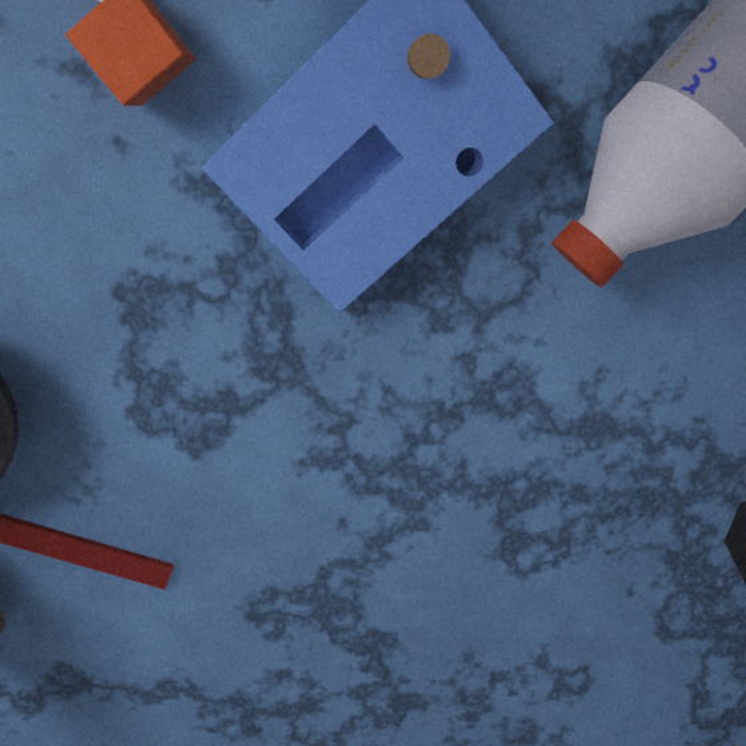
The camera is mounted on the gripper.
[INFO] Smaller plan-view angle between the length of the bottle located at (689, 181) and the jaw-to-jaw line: 48 deg
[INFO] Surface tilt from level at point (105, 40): 0 deg
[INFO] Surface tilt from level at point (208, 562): 0 deg
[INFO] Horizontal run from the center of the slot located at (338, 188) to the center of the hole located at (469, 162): 0.057 metres
